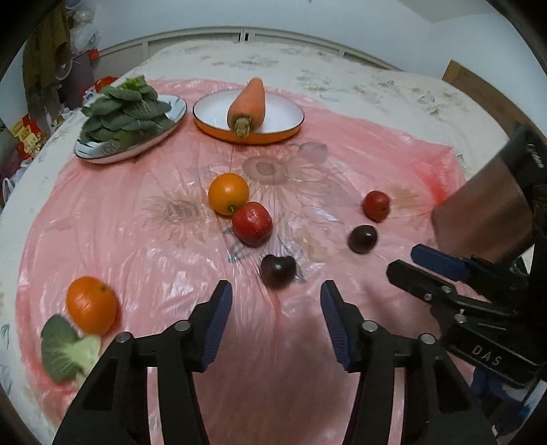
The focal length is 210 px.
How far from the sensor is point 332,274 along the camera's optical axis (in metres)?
0.171

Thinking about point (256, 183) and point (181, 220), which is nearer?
point (181, 220)

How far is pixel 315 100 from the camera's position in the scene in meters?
0.353

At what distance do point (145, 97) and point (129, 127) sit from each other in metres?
0.058

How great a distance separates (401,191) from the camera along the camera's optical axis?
25.5 centimetres

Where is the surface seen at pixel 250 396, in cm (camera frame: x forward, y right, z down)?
(10.8, -1.6, 11.0)

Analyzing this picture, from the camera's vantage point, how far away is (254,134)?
0.238 metres

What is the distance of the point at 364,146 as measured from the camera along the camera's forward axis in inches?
11.60

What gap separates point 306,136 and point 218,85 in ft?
0.719

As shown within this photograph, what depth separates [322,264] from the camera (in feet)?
0.575

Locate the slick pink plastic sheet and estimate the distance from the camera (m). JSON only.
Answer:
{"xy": [137, 219], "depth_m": 0.161}

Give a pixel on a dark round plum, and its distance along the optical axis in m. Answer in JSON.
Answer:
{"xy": [278, 270], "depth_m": 0.151}

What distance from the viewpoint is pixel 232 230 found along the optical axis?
0.177m

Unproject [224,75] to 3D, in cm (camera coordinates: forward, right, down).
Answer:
(39.8, -12.3, -38.0)

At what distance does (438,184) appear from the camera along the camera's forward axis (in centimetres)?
28.4

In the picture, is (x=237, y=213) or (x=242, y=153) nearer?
(x=237, y=213)

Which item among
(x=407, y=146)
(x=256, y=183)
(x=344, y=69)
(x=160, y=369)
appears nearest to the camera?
(x=160, y=369)

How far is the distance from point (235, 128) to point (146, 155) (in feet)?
0.372

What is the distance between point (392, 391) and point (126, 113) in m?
0.312
